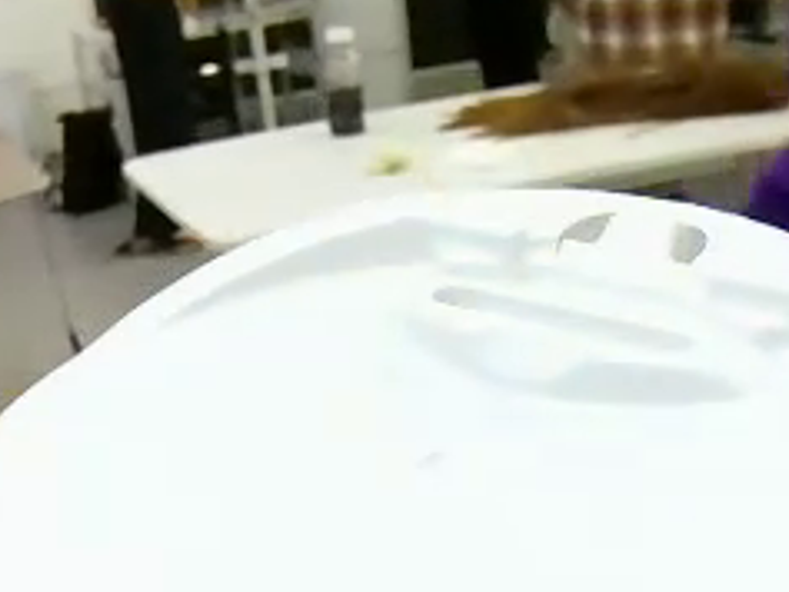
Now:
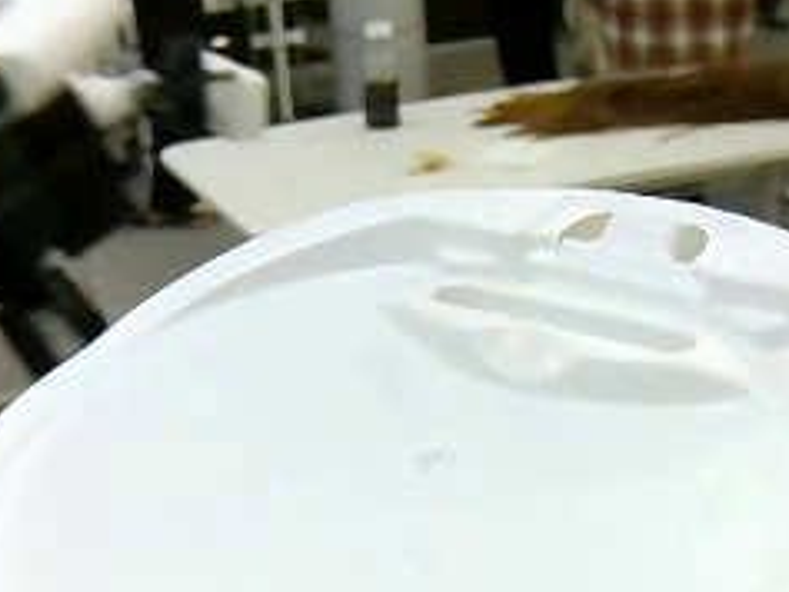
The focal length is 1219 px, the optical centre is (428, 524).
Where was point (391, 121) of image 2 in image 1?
[356, 127]
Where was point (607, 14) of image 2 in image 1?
[578, 18]
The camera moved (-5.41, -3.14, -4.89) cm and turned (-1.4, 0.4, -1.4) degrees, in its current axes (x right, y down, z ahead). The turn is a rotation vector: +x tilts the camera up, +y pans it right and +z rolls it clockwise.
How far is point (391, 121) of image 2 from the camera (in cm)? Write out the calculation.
In image 1: (356, 127)
Lens distortion: too large to triangulate
Depth by eye ≈ 198.0 cm
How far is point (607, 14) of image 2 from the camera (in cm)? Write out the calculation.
In image 1: (578, 18)
Lens distortion: too large to triangulate
Depth by eye ≈ 242.4 cm
